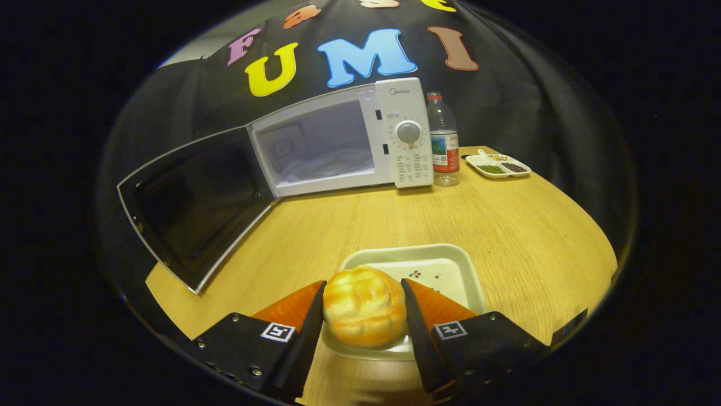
**Question:** Would the white plate at (450, 270) be more than 30 centimetres from the camera in this shot?
**Answer:** No

**Question:** Would the bun at (364, 313) be more than 14 centimetres from the camera in this shot?
**Answer:** No

**Question:** Would the surface at (508, 282) be more than 6 centimetres from the camera in this shot?
**Answer:** Yes

**Question:** Would the square black-and-white marker tag at (277, 331) be more than 10 centimetres from the camera in this shot?
**Answer:** No

**Question:** Would the surface at (335, 81) be more than 100 centimetres from the camera in this shot?
**Answer:** No

**Question:** Would the surface at (481, 251) be more than 10 centimetres from the camera in this shot?
**Answer:** Yes

**Question:** What's the distance to the surface at (411, 150) from the camera position?
**Answer:** 31.5 centimetres from the camera.

**Question:** Give the depth of the surface at (264, 113) relative to the camera.
**Answer:** Maybe 62.3 centimetres.

